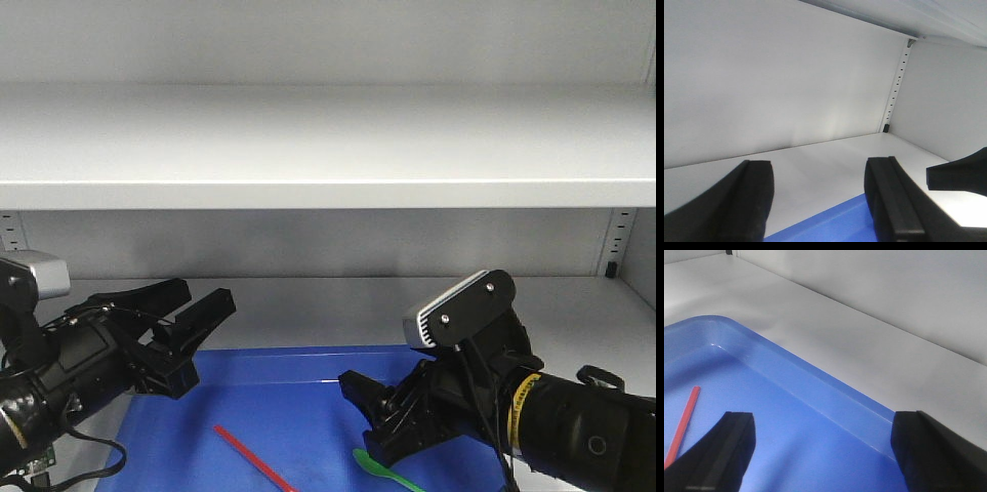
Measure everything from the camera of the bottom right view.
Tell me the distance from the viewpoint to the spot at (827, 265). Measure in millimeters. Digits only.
414
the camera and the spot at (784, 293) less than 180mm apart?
No.
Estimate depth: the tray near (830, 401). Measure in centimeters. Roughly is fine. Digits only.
22
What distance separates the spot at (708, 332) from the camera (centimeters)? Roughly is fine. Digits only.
28
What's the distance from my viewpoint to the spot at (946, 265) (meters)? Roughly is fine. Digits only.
0.31
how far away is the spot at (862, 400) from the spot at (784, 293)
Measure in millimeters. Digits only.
286
